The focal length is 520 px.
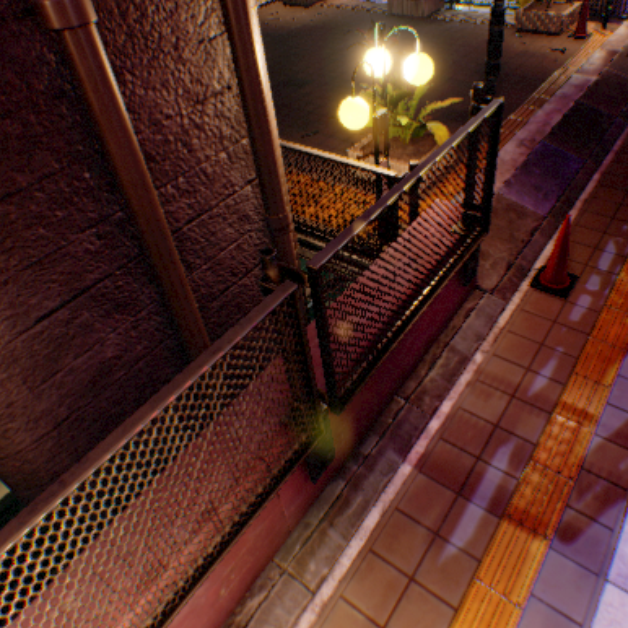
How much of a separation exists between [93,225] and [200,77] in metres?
1.24

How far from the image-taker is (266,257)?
2.44 metres

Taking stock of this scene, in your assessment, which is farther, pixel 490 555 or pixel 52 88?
pixel 490 555

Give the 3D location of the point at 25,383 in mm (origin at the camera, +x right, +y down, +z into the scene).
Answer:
(-1800, 414, 3479)

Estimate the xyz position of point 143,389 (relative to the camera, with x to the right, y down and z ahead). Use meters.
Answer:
(-1.33, 0.58, 4.31)

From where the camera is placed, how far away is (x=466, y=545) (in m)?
3.66

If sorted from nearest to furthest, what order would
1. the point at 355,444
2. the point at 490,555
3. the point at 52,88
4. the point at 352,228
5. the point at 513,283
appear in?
the point at 352,228
the point at 52,88
the point at 490,555
the point at 355,444
the point at 513,283

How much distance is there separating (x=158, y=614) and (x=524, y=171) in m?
6.26

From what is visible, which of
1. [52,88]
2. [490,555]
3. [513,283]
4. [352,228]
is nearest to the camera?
[352,228]

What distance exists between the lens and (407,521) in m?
3.84

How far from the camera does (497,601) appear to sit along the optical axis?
134 inches

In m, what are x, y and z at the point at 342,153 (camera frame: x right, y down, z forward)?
(0.44, -2.40, 7.54)

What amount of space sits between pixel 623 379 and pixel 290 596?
322 centimetres

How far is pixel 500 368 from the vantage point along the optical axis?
184 inches

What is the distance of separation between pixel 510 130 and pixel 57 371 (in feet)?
22.3

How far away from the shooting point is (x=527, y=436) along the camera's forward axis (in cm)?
416

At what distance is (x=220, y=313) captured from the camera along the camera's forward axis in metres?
4.67

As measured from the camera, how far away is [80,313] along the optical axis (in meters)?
3.58

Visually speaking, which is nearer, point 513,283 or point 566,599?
point 566,599

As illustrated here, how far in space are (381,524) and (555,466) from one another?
1404 millimetres

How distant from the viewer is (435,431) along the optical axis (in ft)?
14.1

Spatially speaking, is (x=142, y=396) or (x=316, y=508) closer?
(x=316, y=508)

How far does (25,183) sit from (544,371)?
4185 mm
